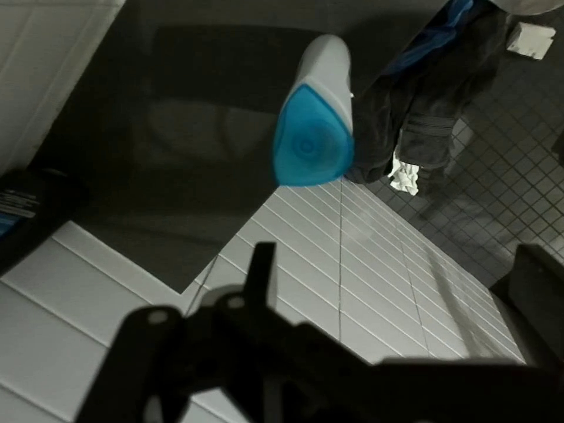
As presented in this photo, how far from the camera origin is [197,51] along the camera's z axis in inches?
15.34

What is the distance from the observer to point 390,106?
128.0cm

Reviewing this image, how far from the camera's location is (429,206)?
1489mm

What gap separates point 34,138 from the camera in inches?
17.24

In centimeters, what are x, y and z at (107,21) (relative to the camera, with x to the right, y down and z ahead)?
(-15.0, -16.5, 38.7)

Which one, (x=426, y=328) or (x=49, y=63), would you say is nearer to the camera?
(x=49, y=63)

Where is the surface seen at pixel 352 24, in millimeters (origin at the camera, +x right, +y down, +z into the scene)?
(60, -161, 365)

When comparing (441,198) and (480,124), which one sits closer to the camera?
(480,124)

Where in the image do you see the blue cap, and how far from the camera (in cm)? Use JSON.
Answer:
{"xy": [312, 143], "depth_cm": 20.2}

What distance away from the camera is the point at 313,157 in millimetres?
205

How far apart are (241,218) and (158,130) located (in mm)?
118

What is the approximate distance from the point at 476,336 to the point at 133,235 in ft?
3.276

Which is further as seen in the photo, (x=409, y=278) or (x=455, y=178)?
(x=455, y=178)

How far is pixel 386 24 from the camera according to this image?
14.26 inches

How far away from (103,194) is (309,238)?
48.9 cm

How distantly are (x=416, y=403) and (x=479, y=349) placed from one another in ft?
3.801

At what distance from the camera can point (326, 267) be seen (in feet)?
2.764

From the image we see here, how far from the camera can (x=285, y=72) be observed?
386 millimetres
